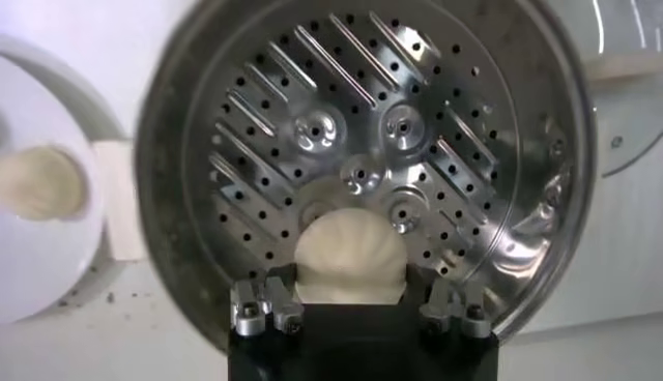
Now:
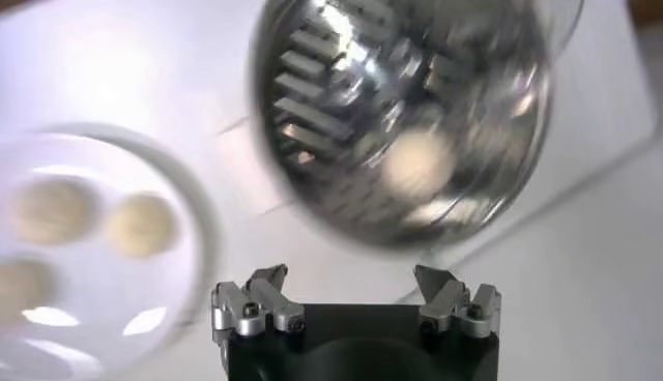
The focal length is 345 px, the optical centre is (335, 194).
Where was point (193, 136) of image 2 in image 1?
hidden
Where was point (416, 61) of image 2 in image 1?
[418, 136]
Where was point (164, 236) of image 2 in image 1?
[74, 204]
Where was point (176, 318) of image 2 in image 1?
[60, 297]
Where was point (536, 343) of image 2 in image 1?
out of view
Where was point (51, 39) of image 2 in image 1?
out of view
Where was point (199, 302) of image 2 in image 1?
[92, 287]
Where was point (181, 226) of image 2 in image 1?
[97, 201]
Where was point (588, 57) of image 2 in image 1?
[648, 188]
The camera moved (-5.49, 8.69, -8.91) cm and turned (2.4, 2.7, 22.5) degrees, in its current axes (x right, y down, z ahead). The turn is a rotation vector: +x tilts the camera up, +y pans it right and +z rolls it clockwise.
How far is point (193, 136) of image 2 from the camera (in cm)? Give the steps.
Match in image 1: hidden, so can't triangulate
Estimated depth ≈ 46.9 cm
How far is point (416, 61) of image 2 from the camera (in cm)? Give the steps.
Match in image 1: (418, 136)
Lens distortion: small
With the camera's turn undone = (418, 136) rotated by (-2.4, -2.7, -22.5) degrees = (376, 127)
Shift in y = 127 - 61 = 66 px
Pixels from centre = 127 - 194 = -67 px
Depth = (focal length · move down - pixels from centre · move ahead) / shift = (345 · 8.69 - (-67) · (-8.91)) / 66 = (2998.05 - 596.97) / 66 = 2401.08 / 66 = 36.4 cm
